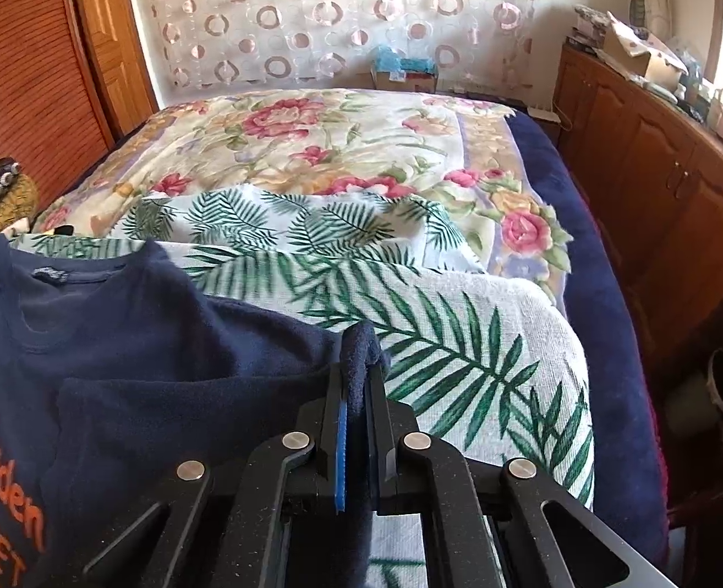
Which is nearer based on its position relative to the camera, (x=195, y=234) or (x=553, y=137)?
(x=195, y=234)

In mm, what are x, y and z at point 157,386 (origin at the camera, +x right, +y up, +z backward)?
(-96, -44, -137)

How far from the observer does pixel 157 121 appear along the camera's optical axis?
96.8 centimetres

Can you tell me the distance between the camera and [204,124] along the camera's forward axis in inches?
37.19

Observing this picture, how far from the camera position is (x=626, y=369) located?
1.315ft

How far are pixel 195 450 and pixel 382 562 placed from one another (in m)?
0.085

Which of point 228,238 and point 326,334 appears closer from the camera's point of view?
point 326,334

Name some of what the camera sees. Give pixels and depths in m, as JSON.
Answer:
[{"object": "floral quilt", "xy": [334, 145], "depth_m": 0.792}]

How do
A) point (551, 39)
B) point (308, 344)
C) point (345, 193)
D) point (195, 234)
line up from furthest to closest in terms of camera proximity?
point (551, 39), point (345, 193), point (195, 234), point (308, 344)

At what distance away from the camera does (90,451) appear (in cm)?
12.0

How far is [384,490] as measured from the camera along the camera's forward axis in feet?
0.225

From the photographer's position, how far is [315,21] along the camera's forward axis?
1.317 meters

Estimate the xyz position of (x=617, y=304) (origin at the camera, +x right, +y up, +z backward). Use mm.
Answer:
(439, -20, -472)

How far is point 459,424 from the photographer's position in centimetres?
12.3

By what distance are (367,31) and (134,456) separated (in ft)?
6.095

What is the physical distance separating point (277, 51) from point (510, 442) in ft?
6.398

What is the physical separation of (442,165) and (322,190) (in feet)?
0.931

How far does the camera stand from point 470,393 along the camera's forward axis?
13.0 cm
